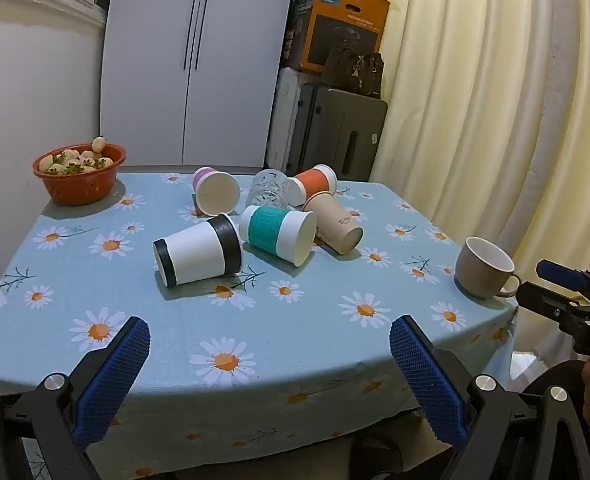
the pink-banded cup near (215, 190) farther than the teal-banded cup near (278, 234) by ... 8 cm.
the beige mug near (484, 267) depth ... 39 cm.
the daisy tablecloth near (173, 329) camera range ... 28 cm.
